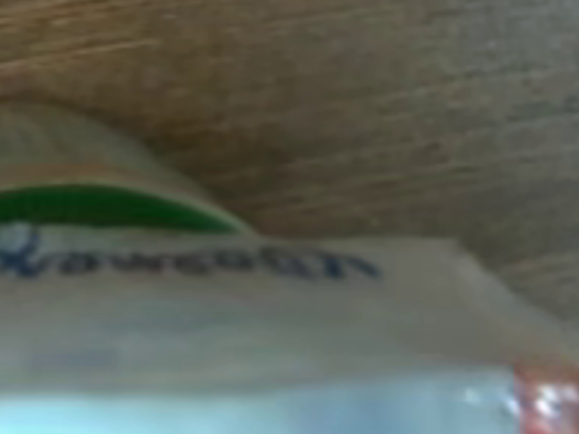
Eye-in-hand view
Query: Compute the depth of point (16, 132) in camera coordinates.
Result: Approximately 13.3 centimetres.
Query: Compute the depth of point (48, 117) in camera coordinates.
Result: Approximately 14.0 centimetres.
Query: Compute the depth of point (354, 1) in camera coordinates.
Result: Approximately 15.8 centimetres.
